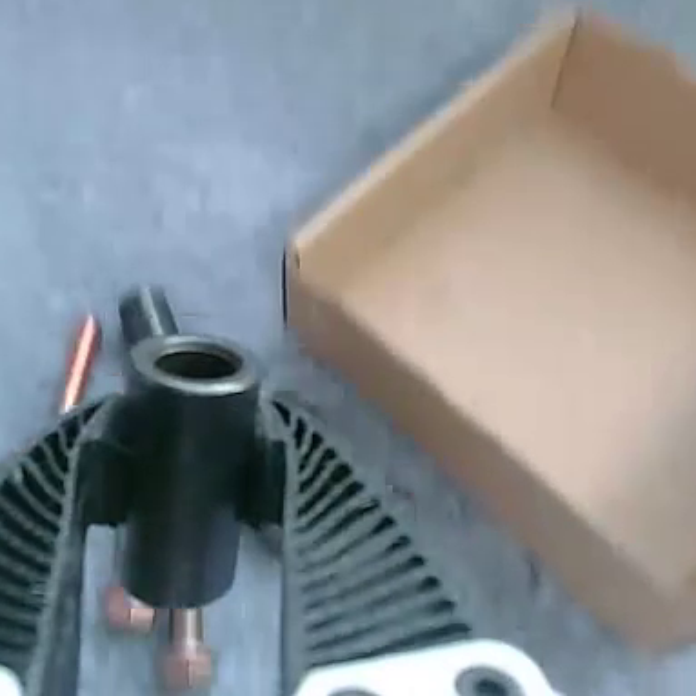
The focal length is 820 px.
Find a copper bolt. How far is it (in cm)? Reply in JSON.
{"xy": [188, 660], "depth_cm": 23.0}
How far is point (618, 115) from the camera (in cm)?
32.4
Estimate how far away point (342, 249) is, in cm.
27.9
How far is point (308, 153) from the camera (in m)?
0.343
